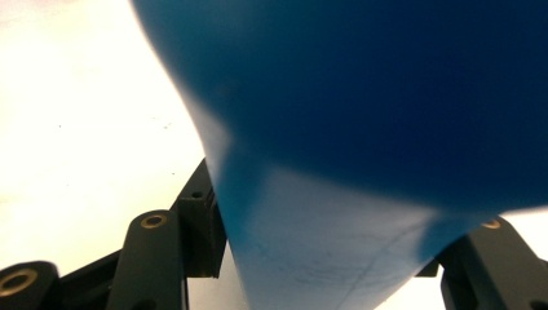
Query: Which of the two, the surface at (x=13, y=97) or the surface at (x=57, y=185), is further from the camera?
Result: The surface at (x=13, y=97) is the farther one.
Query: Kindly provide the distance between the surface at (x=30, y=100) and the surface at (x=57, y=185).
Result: Close to 0.095 m.
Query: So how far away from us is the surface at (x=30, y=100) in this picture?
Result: The surface at (x=30, y=100) sits about 0.226 m away.
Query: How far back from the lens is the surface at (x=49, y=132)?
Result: 0.208 m from the camera.
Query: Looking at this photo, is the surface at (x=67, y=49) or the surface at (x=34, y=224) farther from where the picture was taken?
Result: The more distant is the surface at (x=67, y=49).
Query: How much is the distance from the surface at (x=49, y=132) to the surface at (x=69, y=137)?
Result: Around 0.017 m, point to point.
